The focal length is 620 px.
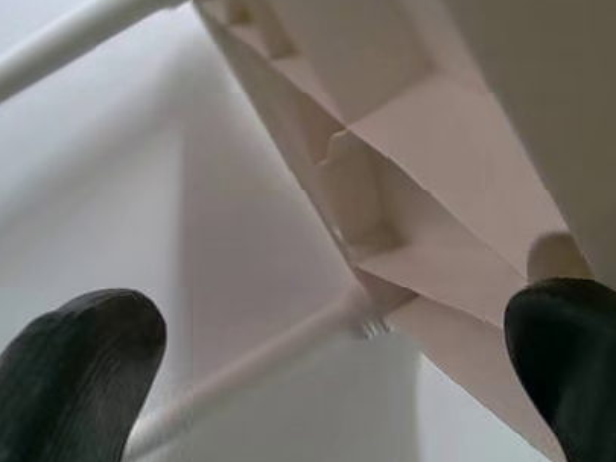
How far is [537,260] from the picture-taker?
4.08 inches

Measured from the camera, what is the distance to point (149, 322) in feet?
0.32

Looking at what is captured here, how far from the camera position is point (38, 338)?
0.07 m

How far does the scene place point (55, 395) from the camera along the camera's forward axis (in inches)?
2.51

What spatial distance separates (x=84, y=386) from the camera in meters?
0.07

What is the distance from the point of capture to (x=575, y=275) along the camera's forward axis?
9.8cm

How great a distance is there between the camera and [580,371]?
3.24 inches

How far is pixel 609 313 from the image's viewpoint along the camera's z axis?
78 millimetres

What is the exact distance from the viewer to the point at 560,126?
86mm

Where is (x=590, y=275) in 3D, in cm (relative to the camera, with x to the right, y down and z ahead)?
(4.3, 0.7, 9.5)
